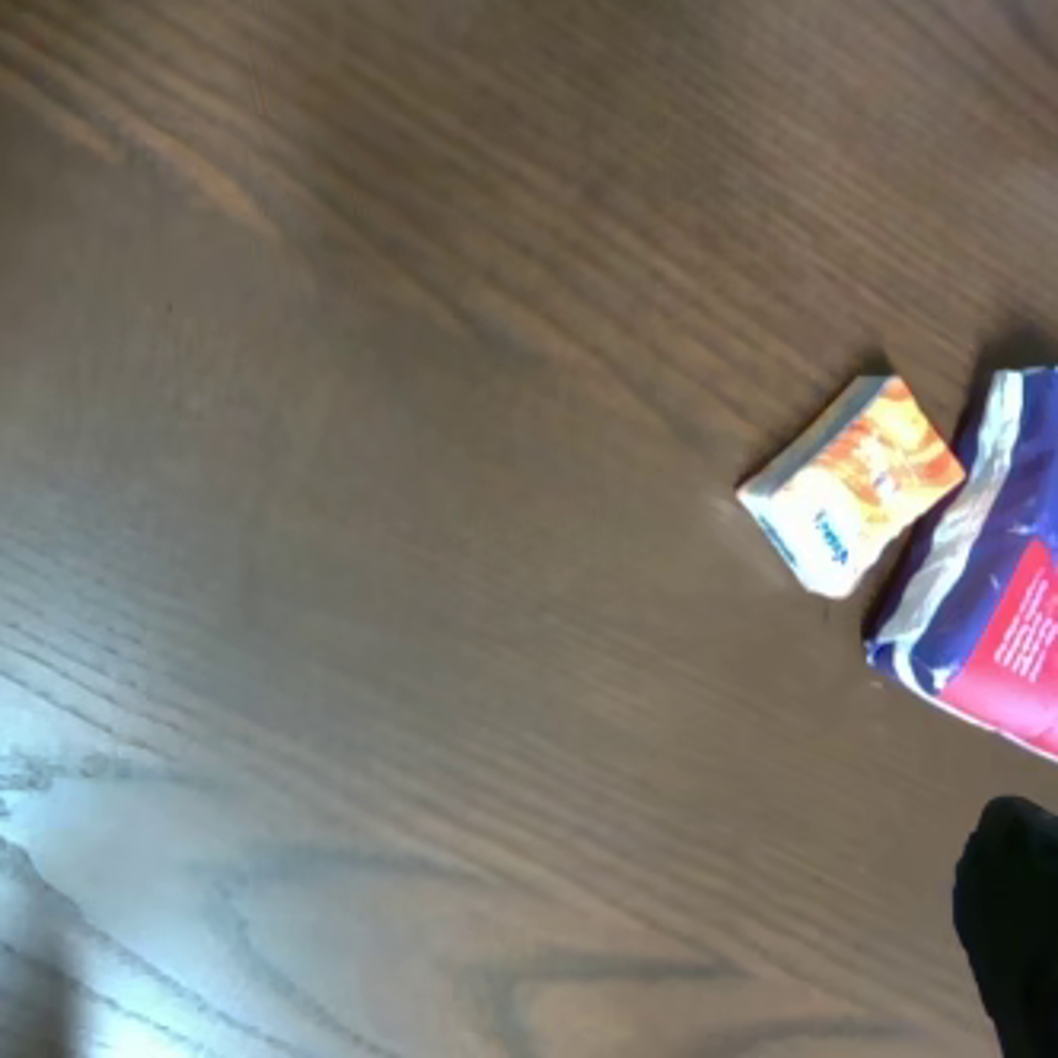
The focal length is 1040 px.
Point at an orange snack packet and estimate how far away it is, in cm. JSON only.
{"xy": [868, 470], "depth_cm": 38.3}
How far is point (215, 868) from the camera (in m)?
0.367
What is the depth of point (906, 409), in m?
0.387
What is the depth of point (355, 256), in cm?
37.2
